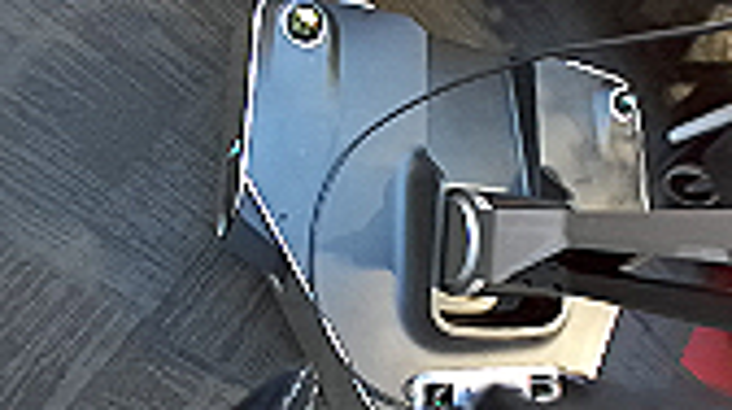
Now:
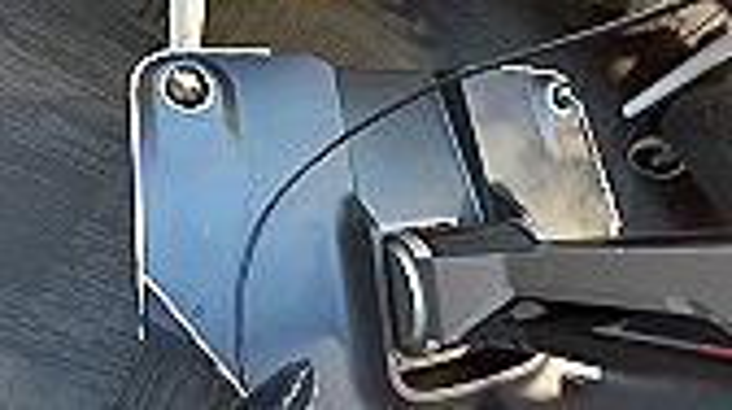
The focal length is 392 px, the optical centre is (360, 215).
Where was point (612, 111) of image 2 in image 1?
[658, 132]
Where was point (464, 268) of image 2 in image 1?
[525, 220]
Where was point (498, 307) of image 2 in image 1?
[550, 255]
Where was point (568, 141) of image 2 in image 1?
[620, 146]
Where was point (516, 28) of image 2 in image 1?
[586, 33]
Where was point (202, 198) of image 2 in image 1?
[300, 122]
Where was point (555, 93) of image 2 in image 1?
[617, 99]
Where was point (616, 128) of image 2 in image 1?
[659, 149]
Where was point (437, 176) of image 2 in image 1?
[496, 151]
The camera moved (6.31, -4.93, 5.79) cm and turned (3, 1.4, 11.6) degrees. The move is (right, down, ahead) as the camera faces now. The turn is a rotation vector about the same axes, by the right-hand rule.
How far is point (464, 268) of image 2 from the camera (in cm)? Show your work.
In image 1: (525, 220)
Lens distortion: small
Corrected for the turn = (525, 220) rotated by (-3, -1.4, -11.6) degrees = (514, 208)
Parallax in y = 208 − 268 = -60 px
Pixels from centre = 208 − 215 = -7 px
Depth = (focal length × move down − pixels from centre × move ahead) / parallax = (392 × (-4.93) − (-7) × 5.79) / (-60) = (-1932.56 − (-40.53)) / (-60) = -1892.03 / (-60) = 31.5 cm
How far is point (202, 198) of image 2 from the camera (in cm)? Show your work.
In image 1: (300, 122)
Lens distortion: small
Corrected for the turn = (300, 122) rotated by (-3, -1.4, -11.6) degrees = (276, 158)
Parallax in x = 276 − 202 = 74 px
Pixels from centre = 276 − 360 = -84 px
Depth = (focal length × move right − pixels from centre × move ahead) / parallax = (392 × 6.31 − (-84) × 5.79) / 74 = (2473.52 − (-486.36)) / 74 = 2959.88 / 74 = 40.0 cm
